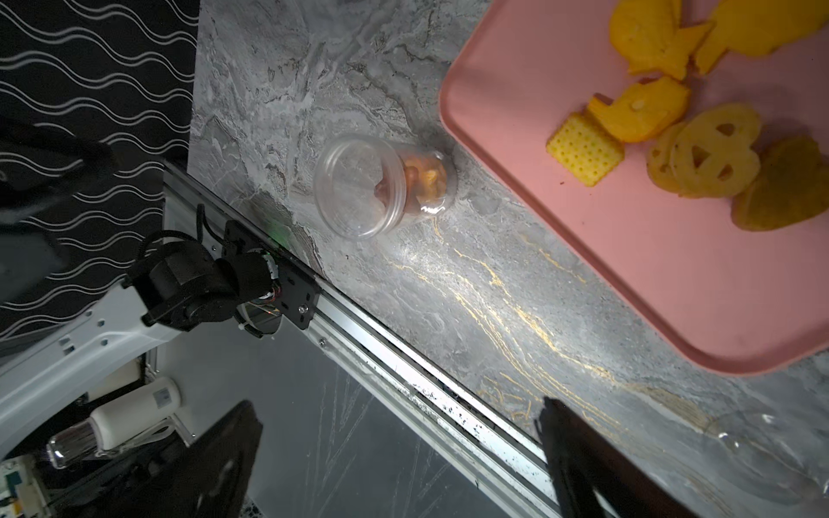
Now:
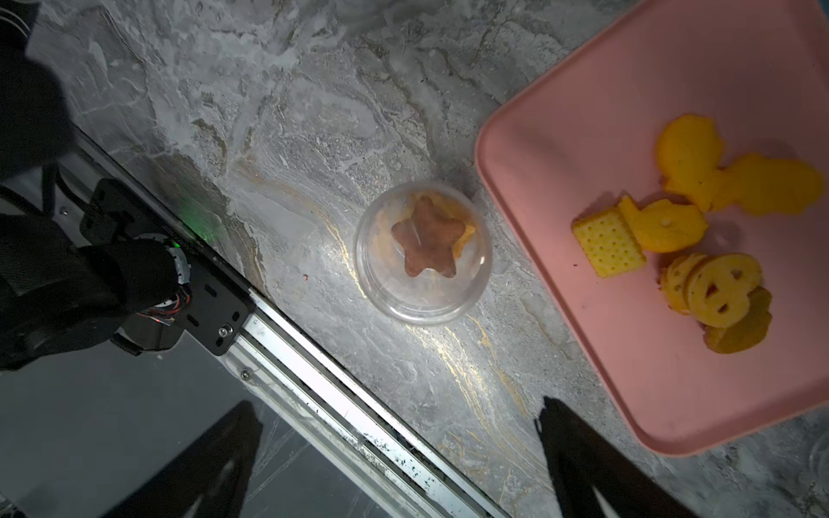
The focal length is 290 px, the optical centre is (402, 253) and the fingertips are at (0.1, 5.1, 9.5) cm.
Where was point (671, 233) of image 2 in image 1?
[645, 115]
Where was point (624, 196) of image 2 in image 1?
[593, 97]
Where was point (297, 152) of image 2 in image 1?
[324, 163]
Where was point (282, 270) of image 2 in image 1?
[331, 255]
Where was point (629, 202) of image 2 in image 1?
[596, 101]
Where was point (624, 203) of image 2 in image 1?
[592, 104]
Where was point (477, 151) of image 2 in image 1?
[441, 111]
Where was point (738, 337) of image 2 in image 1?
[779, 204]
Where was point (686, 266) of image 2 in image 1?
[664, 142]
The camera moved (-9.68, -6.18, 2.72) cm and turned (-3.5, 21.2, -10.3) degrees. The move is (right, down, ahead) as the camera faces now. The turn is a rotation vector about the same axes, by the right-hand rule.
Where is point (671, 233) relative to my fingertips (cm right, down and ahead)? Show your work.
In image 1: (645, 115)
Lens distortion: small
With the camera's turn undone = (645, 115) rotated by (3.5, -21.2, 10.3) degrees = (521, 153)
Disparity in x = 521 - 671 = -150 px
Pixels from centre = 521 - 402 = 119 px
Depth = (focal length × move right - pixels from centre × move ahead) / disparity = (290 × (-9.68) - 119 × 2.72) / (-150) = (-2807.2 - 323.68) / (-150) = -3130.88 / (-150) = 20.9 cm
Right of the camera ≈ 19.5 cm
Down from the camera ≈ -1.3 cm
From the fingertips = (right, down, depth) - fingertips = (19.5, -1.3, 20.9) - (0.1, 5.1, 9.5) = (19.4, -6.4, 11.4) cm
If I closed now, would that point be between the fingertips? no
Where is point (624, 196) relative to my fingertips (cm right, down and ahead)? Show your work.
In image 1: (593, 97)
Lens distortion: small
With the camera's turn undone = (593, 97) rotated by (3.5, -21.2, 10.3) degrees = (490, 124)
Disparity in x = 490 - 624 = -134 px
Pixels from centre = 490 - 402 = 88 px
Depth = (focal length × move right - pixels from centre × move ahead) / disparity = (290 × (-9.68) - 88 × 2.72) / (-134) = (-2807.2 - 239.36) / (-134) = -3046.56 / (-134) = 22.7 cm
Right of the camera ≈ 17.5 cm
Down from the camera ≈ -4.2 cm
From the fingertips = (right, down, depth) - fingertips = (17.5, -4.2, 22.7) - (0.1, 5.1, 9.5) = (17.4, -9.3, 13.2) cm
If I closed now, would that point be between the fingertips? no
